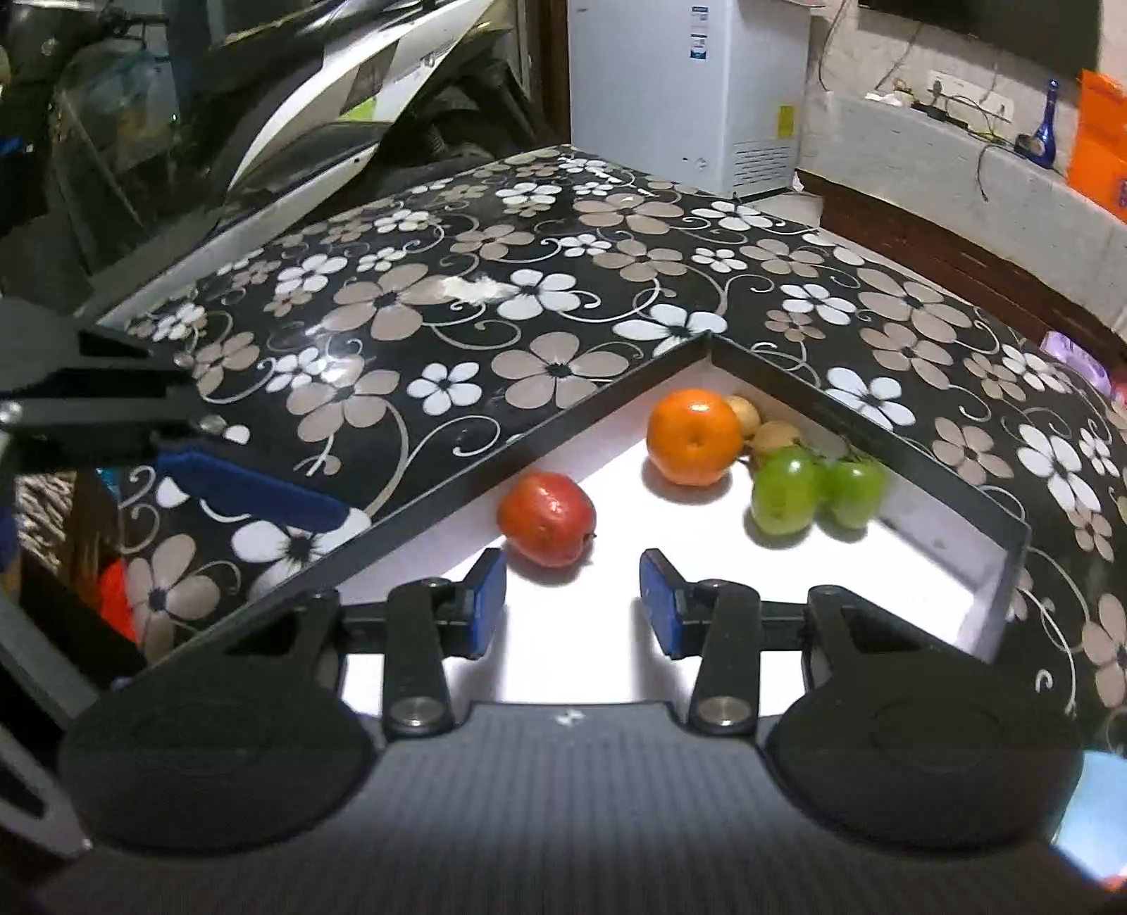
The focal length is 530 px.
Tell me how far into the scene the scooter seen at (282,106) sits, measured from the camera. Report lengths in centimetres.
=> 75.2 cm.
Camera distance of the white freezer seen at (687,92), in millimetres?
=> 1466 mm.
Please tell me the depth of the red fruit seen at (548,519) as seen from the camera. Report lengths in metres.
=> 0.176 m.
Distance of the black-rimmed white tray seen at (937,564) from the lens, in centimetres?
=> 17.8 cm.
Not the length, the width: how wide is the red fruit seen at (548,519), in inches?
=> 1.4 in.
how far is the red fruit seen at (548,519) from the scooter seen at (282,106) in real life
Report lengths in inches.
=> 40.8 in.
